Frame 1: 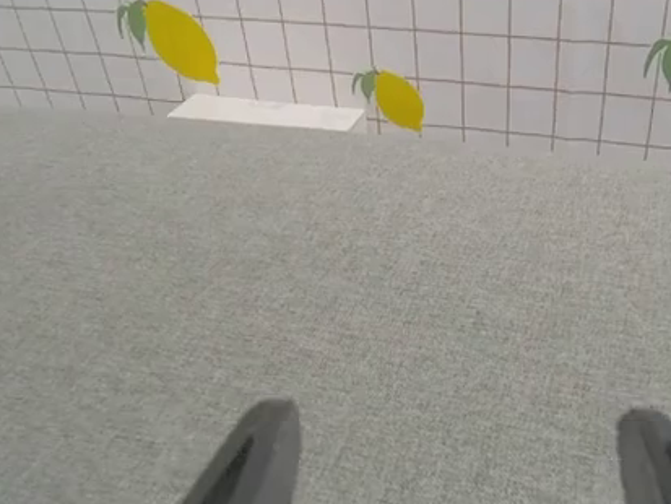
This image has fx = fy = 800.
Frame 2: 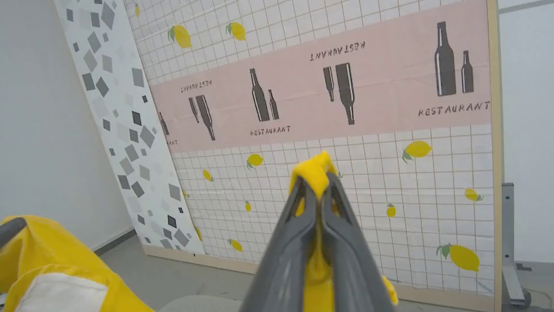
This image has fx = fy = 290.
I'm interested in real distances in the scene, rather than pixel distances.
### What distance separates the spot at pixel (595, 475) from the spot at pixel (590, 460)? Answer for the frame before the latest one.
0.004 m

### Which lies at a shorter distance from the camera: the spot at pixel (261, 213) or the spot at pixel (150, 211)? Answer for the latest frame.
The spot at pixel (261, 213)

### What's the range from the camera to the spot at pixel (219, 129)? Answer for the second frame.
1.147 m

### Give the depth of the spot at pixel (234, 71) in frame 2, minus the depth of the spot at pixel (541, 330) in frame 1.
0.807 m

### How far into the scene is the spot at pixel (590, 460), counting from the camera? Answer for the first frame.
0.176 m

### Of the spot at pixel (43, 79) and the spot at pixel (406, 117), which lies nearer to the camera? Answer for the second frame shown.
The spot at pixel (406, 117)

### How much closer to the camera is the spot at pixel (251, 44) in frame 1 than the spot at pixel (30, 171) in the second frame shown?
0.759 m

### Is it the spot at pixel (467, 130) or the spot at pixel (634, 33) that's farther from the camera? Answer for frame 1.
The spot at pixel (467, 130)

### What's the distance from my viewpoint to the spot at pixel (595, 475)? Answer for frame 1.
0.173 m

